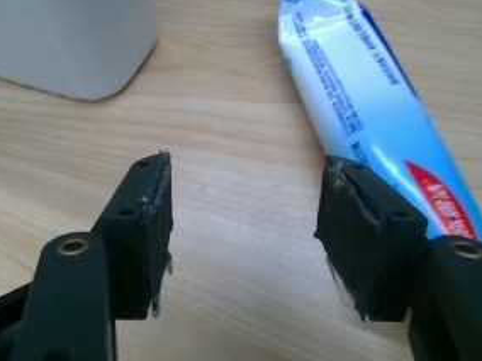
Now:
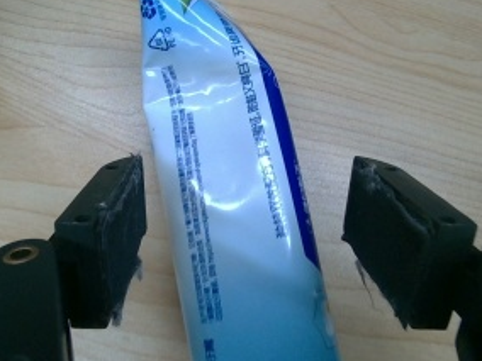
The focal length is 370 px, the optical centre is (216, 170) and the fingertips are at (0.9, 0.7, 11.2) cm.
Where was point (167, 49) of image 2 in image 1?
[297, 2]
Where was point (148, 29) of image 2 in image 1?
out of view
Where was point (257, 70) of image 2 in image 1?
[358, 10]
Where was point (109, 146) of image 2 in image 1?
[248, 78]
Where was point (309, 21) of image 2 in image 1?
[377, 8]
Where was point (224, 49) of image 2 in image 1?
out of view
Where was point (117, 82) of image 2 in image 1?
[249, 44]
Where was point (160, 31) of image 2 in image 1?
out of view
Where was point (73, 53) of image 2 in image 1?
[216, 29]
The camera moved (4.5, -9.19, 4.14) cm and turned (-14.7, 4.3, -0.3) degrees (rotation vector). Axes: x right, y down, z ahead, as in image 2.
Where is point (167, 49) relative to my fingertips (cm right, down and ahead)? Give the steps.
In image 1: (297, 2)
Lens distortion: small
Without the rotation = (297, 2) rotated by (14.7, -4.3, 0.3) degrees = (281, -127)
Disparity in y = -127 - 49 = -176 px
Pixels from centre = -127 - 170 = -297 px
Depth = (focal length * move down - pixels from centre * move ahead) / disparity = (370 * (-9.19) - (-297) * 4.14) / (-176) = (-3400.3 - (-1229.58)) / (-176) = -2170.72 / (-176) = 12.3 cm
Right of the camera = (x - centre x) * depth / focal length = (167 - 216) * 12.3 / 370 = -1.6 cm
Down from the camera = (y - centre y) * depth / focal length = (49 - 170) * 12.3 / 370 = -4.0 cm
From the fingertips = (right, down, depth) - fingertips = (-1.6, -4.0, 12.3) - (0.9, 0.7, 11.2) = (-2.5, -4.7, 1.1) cm
Would the fingertips close on that exact spot? no
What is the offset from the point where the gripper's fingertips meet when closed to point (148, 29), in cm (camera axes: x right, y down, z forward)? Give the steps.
In image 1: out of view, so can't triangulate
Depth by eye ≈ 12.0 cm
Right of the camera = (x - centre x) * depth / focal length = (148 - 216) * 12.0 / 370 = -2.2 cm
Down from the camera = (y - centre y) * depth / focal length = (29 - 170) * 12.0 / 370 = -4.6 cm
From the fingertips = (right, down, depth) - fingertips = (-2.2, -4.6, 12.0) - (0.9, 0.7, 11.2) = (-3.1, -5.3, 0.8) cm
Would the fingertips close on that exact spot? no
